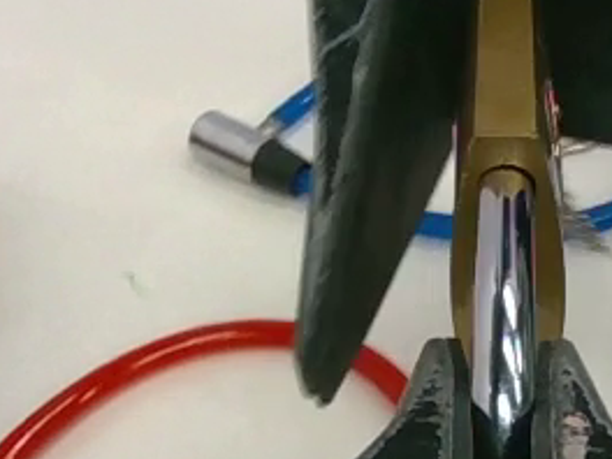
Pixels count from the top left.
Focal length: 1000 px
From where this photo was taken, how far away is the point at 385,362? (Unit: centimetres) 41.4 cm
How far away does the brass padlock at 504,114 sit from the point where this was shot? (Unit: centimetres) 13.5 cm
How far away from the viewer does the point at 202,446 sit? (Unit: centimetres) 41.2 cm
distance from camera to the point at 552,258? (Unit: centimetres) 13.6 cm
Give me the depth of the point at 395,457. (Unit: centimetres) 9.8 cm
